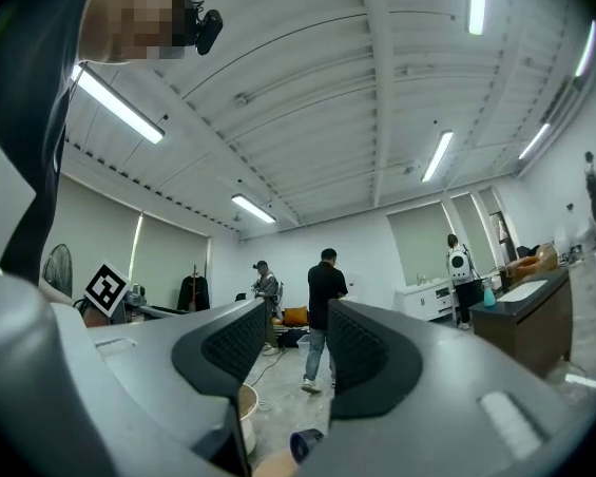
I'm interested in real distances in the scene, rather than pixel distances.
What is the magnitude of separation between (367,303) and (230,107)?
391.1 centimetres

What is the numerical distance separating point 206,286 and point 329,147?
3.21 metres

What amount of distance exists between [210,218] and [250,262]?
153.7 cm

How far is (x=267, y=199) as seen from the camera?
305.6 centimetres

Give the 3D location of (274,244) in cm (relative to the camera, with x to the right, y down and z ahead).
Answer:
(-60.5, 15.5, 416.4)

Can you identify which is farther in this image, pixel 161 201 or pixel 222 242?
pixel 222 242

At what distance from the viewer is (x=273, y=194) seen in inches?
110.35

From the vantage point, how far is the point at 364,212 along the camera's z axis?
11.924ft

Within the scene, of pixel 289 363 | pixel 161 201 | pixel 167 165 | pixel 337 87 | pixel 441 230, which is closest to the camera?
pixel 337 87

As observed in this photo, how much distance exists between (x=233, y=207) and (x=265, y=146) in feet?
5.79

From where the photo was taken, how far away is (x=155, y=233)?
8.183ft

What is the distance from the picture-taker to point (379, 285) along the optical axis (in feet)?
10.30

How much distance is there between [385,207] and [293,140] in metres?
2.80

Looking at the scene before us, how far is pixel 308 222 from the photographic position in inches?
152.40

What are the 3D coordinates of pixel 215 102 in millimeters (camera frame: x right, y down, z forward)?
(-819, -1318, 1151)

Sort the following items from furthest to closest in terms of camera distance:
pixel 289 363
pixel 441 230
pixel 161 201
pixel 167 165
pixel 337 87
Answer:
1. pixel 441 230
2. pixel 161 201
3. pixel 289 363
4. pixel 167 165
5. pixel 337 87

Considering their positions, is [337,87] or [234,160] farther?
[234,160]

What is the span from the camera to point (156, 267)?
246.1 centimetres

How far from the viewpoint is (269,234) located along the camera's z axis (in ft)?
14.11

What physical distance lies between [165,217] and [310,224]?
3221 millimetres

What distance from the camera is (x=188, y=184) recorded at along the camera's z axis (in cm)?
226.4

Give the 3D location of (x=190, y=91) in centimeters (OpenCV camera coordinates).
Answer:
(-102.0, -135.3, 96.0)

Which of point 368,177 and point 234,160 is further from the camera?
point 368,177
